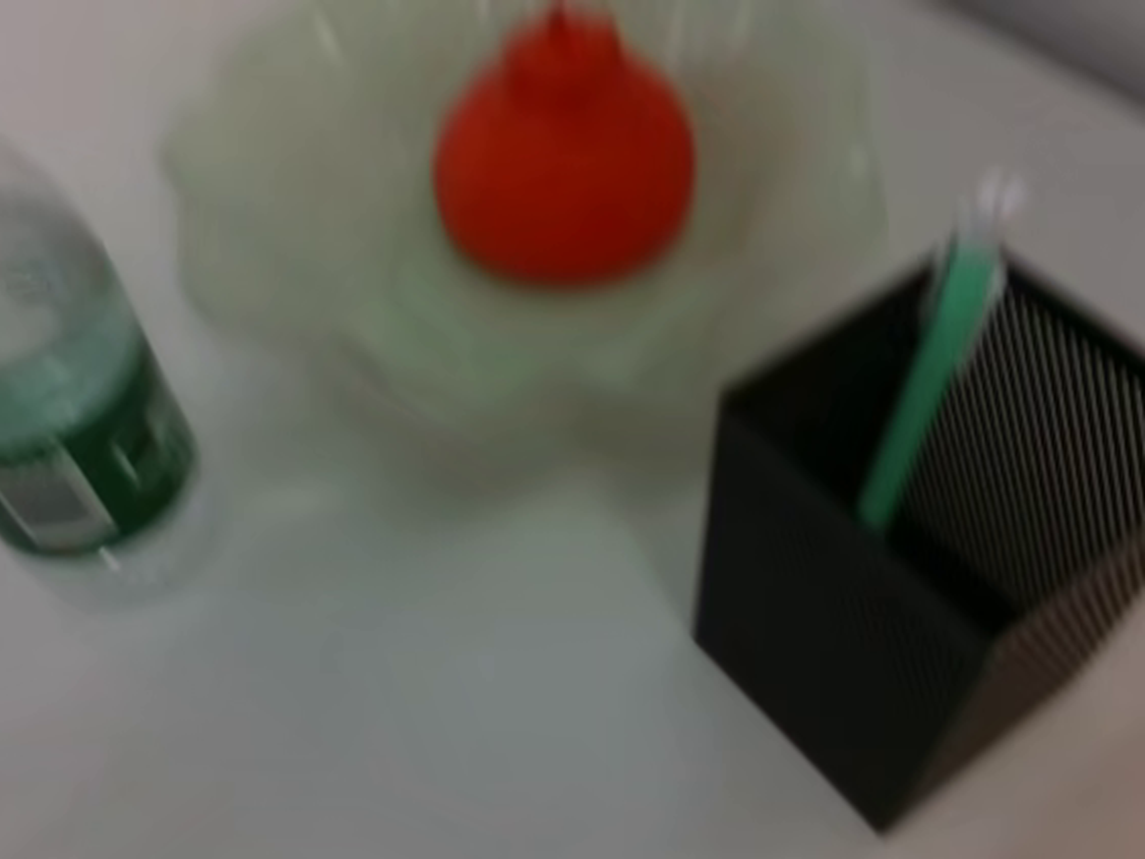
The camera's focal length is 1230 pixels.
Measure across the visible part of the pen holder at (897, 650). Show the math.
Actual span ≈ 12.2 cm
Edges: (740, 687), (1109, 337)
Apparent span = √((1109 − 740)² + (687 − 337)²) = 509 px
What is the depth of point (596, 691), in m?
0.326
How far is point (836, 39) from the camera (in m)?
0.400
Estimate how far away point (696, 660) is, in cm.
32.9
